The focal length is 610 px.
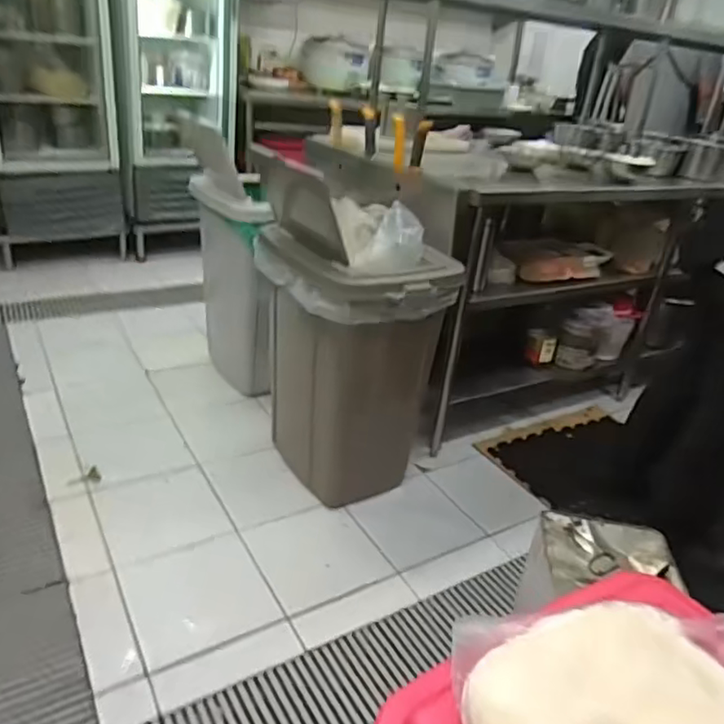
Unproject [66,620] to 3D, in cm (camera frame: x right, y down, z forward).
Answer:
(-61.0, 53.3, 125.0)

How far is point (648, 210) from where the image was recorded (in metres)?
2.028

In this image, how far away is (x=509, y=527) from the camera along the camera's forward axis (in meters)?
1.586

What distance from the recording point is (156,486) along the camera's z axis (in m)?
1.680

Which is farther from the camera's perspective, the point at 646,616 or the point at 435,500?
the point at 435,500

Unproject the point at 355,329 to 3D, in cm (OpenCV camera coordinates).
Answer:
(-1.5, -7.1, 133.5)

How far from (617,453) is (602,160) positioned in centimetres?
94.5

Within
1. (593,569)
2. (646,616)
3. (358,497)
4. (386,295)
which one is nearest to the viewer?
(646,616)

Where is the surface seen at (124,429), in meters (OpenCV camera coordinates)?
(-0.737, 0.208, 1.877)

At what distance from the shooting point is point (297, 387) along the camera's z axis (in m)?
1.634

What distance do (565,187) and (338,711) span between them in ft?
5.031

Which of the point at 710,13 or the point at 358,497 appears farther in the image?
the point at 710,13

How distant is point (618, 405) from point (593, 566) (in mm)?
1354

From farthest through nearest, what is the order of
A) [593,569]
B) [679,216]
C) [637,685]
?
[679,216] > [593,569] > [637,685]

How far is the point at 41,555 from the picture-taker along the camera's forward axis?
139.3 cm

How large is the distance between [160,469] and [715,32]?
7.672ft

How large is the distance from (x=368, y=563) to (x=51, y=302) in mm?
1802

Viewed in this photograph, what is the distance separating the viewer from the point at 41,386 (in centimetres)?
206.8

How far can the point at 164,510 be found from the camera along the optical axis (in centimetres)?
162.7

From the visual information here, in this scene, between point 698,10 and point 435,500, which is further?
point 698,10

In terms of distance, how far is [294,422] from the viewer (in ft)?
5.551

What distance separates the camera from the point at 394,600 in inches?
54.67

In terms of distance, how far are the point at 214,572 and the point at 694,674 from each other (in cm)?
107.7
